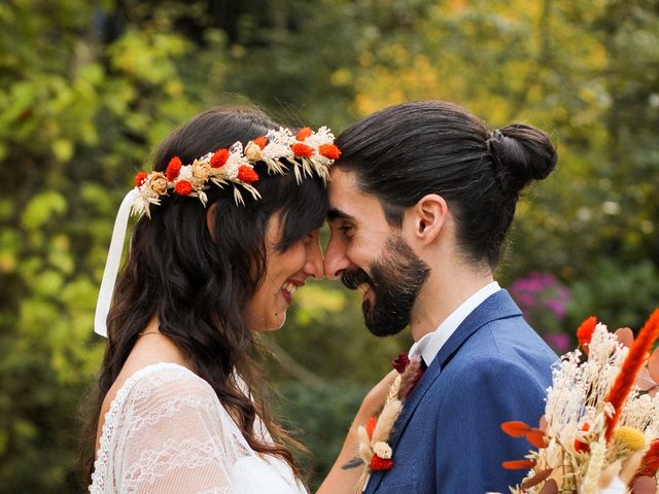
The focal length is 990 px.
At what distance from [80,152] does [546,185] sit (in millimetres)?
3999

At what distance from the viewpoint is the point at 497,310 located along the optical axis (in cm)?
282

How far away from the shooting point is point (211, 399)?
9.07ft

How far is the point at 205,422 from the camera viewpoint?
270 centimetres

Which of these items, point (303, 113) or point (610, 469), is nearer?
point (610, 469)

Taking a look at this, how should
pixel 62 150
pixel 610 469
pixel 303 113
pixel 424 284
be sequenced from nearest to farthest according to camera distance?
1. pixel 610 469
2. pixel 424 284
3. pixel 62 150
4. pixel 303 113

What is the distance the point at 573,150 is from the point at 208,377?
6640 mm

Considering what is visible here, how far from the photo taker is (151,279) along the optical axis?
119 inches

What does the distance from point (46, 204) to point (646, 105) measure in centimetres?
516

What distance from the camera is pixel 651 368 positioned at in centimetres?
241

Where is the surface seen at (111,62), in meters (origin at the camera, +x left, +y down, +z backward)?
(1.48, -1.26, -6.72)

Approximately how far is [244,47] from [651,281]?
4113 mm

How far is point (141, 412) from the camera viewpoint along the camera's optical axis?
264cm

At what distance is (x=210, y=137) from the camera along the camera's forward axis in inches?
121

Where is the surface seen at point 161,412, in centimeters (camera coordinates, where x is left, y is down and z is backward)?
(45, 44, -263)

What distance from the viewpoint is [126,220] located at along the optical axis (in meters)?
3.19

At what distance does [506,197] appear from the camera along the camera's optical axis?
302cm

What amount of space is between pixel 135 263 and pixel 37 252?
143 inches

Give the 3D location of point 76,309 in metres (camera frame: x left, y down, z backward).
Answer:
(1.47, 0.36, -5.74)

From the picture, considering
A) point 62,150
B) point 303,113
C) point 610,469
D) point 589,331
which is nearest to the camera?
point 610,469

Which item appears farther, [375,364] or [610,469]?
[375,364]

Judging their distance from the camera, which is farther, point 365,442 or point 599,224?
point 599,224

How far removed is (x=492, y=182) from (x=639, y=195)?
574 cm
